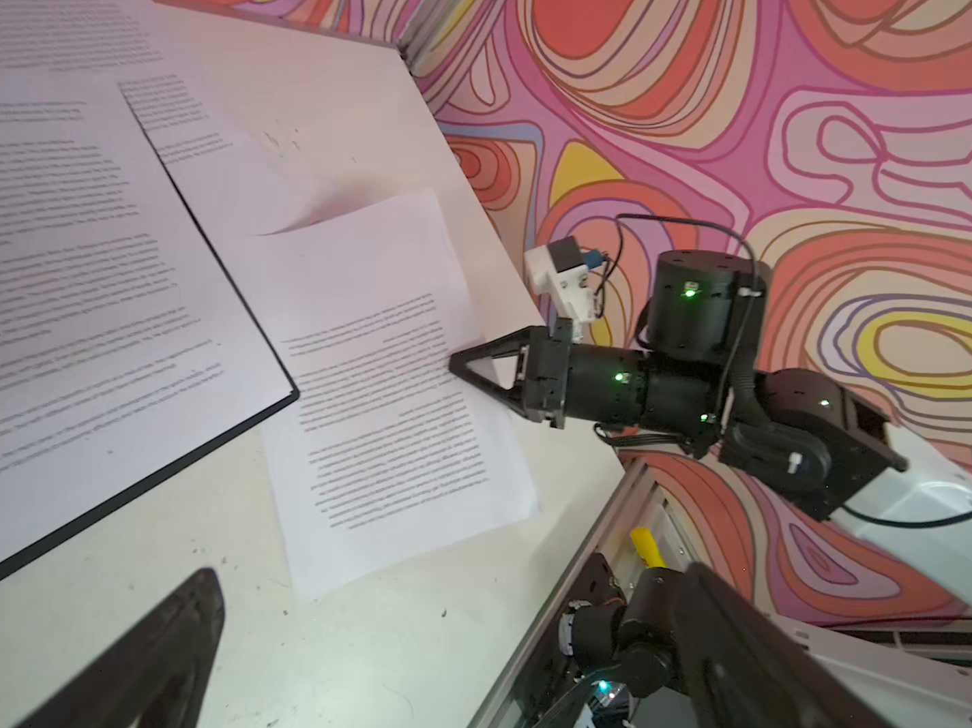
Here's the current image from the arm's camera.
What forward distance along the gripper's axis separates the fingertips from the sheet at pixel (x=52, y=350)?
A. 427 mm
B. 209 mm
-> B. 209 mm
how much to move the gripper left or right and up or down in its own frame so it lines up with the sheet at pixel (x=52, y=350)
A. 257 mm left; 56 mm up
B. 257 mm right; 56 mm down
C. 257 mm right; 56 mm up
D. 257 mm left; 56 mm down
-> D. 257 mm left; 56 mm down
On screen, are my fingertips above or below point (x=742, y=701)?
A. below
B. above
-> B. above
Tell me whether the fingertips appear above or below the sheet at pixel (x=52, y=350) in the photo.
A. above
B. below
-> B. below
